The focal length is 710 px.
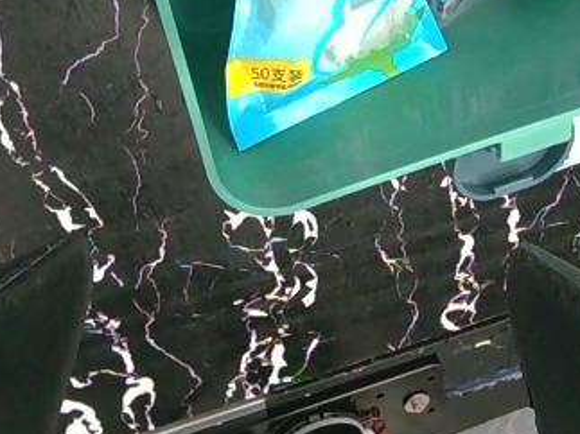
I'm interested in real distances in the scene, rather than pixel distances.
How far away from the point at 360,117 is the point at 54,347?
0.479ft

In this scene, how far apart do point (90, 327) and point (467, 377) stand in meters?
0.293

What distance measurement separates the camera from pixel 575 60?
25.1 cm

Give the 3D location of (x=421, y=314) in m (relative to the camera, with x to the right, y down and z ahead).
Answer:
(0.088, 0.065, 0.478)

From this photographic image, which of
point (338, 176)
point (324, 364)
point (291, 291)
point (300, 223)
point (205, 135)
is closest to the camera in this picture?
point (205, 135)

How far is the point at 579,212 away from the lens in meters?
0.461

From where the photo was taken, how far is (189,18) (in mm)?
301

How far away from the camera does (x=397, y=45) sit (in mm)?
256

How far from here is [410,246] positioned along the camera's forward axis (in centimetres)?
43.4

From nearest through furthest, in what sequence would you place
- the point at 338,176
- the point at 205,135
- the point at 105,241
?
1. the point at 205,135
2. the point at 338,176
3. the point at 105,241

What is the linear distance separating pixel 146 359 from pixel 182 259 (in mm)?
79

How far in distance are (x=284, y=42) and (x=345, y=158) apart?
0.141 ft

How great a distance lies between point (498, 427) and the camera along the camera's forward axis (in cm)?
60.4

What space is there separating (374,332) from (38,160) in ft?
0.819

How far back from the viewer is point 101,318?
39.8cm

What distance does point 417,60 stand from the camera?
0.869 ft

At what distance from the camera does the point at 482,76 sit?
10.00 inches

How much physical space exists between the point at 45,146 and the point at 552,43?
0.223m

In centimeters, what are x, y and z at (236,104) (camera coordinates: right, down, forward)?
(-1.8, -3.8, 23.3)

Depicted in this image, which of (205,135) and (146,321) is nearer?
(205,135)

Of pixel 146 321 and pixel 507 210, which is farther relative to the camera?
pixel 507 210

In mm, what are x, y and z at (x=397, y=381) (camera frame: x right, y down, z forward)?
(79, 119, 523)

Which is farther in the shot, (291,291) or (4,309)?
(291,291)
